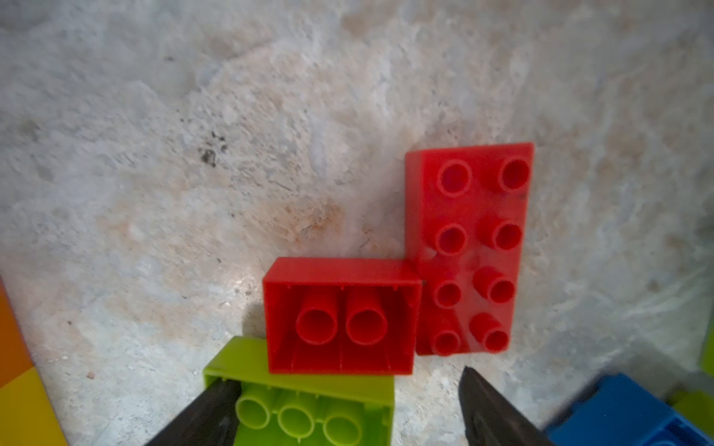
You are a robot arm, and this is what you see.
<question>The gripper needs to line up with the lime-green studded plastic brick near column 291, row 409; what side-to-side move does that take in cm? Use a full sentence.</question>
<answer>The TCP must translate sideways to align with the lime-green studded plastic brick near column 291, row 409, by 2 cm left.</answer>
